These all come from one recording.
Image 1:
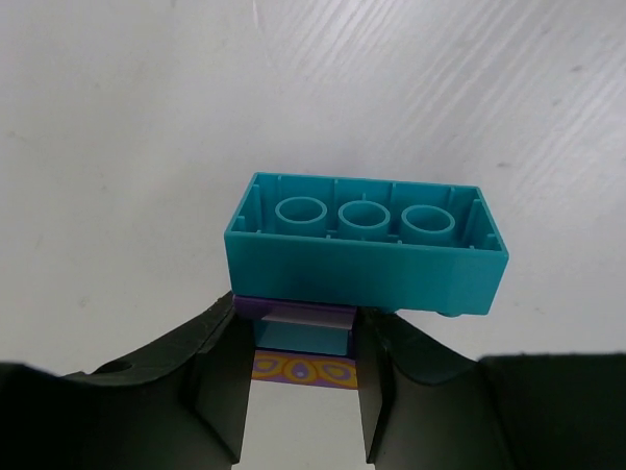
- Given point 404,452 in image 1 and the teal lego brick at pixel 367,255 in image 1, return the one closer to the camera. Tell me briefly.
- Point 404,452 in image 1 is closest.
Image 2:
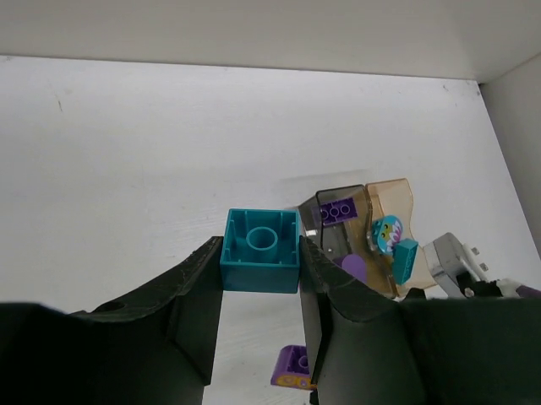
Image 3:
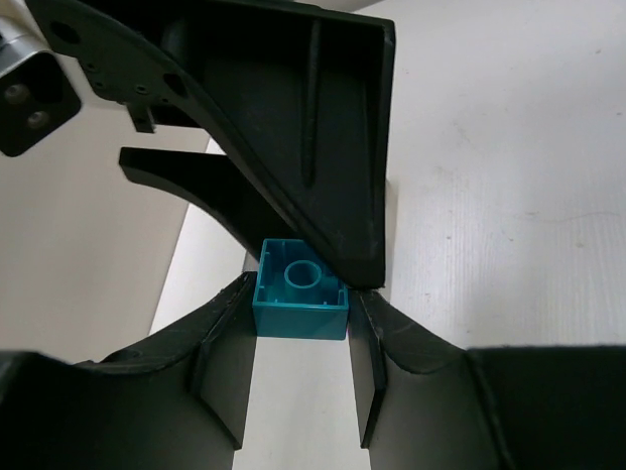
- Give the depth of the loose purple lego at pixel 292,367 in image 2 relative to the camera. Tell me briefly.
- Maybe 30.2cm.
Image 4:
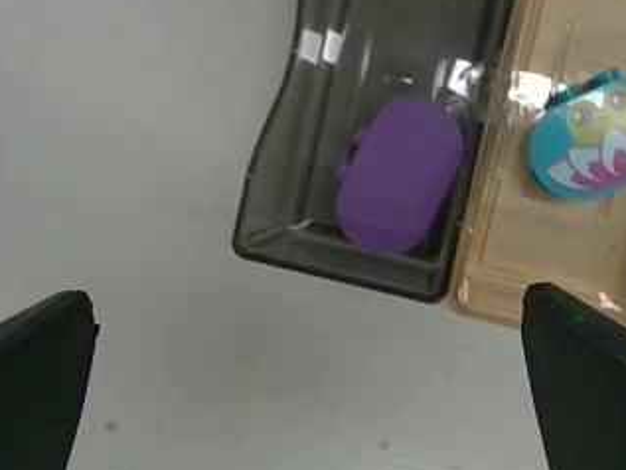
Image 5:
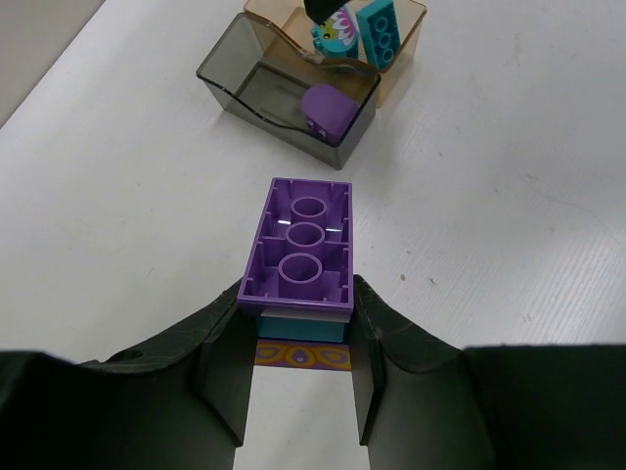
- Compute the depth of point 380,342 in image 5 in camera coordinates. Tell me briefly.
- Close to 8.1cm.
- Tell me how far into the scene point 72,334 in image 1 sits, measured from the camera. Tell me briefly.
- Its depth is about 20.7cm.
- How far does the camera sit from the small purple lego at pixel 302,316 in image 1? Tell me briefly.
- Close to 11.1cm.
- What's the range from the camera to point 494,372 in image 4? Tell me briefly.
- Point 494,372 in image 4 sits about 33.5cm away.
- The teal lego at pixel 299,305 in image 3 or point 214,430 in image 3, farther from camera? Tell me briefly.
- That would be the teal lego at pixel 299,305 in image 3.
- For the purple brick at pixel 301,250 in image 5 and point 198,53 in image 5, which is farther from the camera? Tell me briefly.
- The farther one is point 198,53 in image 5.
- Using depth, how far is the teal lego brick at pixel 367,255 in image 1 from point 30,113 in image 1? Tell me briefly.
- I get 16.6cm.
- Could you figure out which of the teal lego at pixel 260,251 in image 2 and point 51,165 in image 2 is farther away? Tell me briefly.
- Farther: point 51,165 in image 2
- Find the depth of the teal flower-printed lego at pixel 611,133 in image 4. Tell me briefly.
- Close to 28.3cm.
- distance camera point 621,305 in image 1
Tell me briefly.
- 17.3cm or so.
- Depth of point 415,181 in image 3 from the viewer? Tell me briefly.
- 48.8cm from the camera.
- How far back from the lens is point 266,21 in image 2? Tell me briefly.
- I'd estimate 43.0cm.
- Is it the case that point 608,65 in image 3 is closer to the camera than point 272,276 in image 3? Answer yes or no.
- no
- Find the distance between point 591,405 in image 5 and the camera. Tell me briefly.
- Estimated at 3.0cm.
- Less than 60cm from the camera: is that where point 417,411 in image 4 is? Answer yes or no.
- yes
